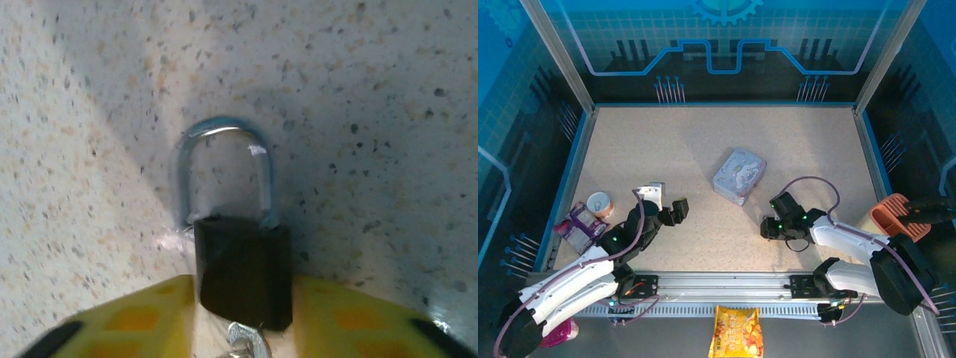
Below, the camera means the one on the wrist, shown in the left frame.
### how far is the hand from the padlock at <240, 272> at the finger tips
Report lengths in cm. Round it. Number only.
1

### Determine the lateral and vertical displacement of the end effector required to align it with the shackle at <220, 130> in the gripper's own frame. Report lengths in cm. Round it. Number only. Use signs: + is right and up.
[-1, +5]

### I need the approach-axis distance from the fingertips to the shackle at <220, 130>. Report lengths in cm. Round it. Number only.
2

